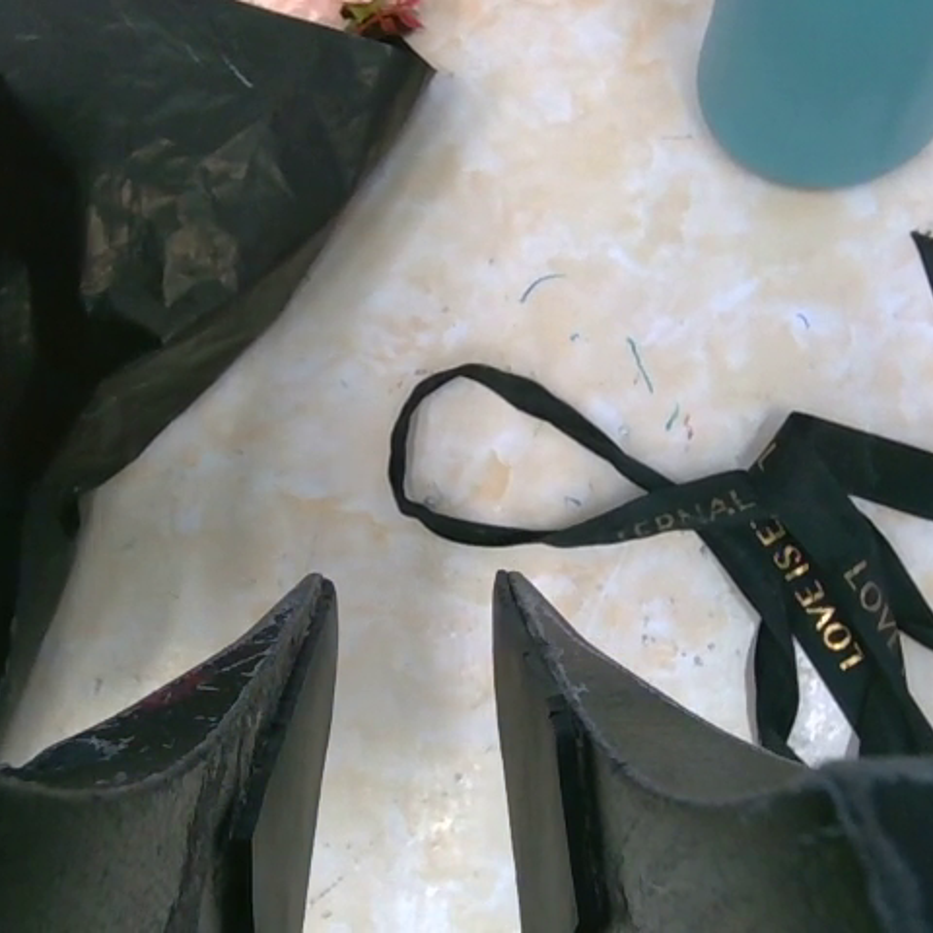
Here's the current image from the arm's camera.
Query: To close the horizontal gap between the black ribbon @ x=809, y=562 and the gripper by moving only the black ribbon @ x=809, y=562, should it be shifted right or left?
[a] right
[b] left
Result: b
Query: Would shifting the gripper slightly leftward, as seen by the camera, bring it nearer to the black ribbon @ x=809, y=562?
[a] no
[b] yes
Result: a
